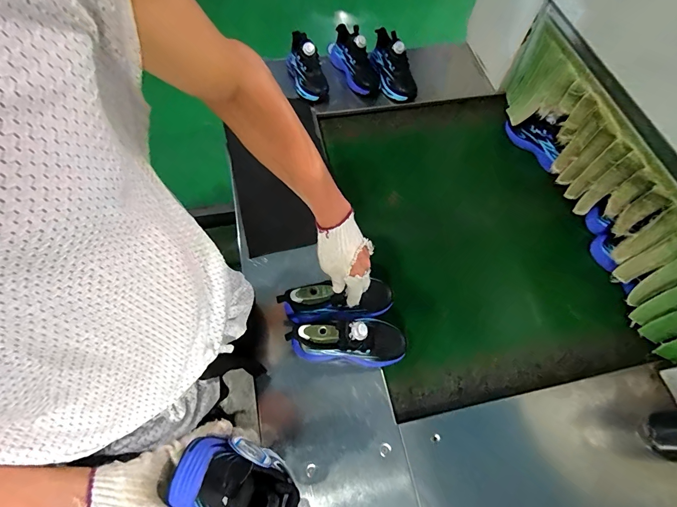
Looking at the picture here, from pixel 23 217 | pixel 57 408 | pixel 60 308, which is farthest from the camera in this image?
pixel 57 408

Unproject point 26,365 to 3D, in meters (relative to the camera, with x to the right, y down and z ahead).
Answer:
(-0.230, 0.083, 0.260)

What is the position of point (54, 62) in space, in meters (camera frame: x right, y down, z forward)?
(-0.161, -0.108, 0.200)

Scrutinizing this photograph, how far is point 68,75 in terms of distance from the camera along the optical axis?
0.210 m

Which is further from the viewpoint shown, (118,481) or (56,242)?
(118,481)

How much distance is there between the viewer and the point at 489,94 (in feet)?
3.485

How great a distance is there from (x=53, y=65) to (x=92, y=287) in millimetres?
161

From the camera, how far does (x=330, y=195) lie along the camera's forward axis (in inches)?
19.70

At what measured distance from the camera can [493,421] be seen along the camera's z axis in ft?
2.166

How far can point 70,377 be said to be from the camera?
0.992ft

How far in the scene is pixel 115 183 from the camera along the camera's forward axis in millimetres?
261

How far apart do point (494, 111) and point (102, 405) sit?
1.075 m

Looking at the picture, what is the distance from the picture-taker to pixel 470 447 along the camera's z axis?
63.6 centimetres

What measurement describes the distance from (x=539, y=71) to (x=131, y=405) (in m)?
1.065

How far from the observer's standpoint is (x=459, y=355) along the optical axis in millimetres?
708

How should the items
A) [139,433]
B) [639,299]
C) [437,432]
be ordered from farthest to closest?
[639,299] > [437,432] > [139,433]

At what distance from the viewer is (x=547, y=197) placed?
2.900 ft

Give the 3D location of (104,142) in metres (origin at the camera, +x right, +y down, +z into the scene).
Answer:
(-0.161, -0.076, 0.244)

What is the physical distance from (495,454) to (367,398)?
0.813 feet

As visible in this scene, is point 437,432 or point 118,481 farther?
point 437,432

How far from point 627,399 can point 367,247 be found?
583mm

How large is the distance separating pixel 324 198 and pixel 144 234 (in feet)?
0.791

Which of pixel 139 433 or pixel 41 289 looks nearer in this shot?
pixel 41 289
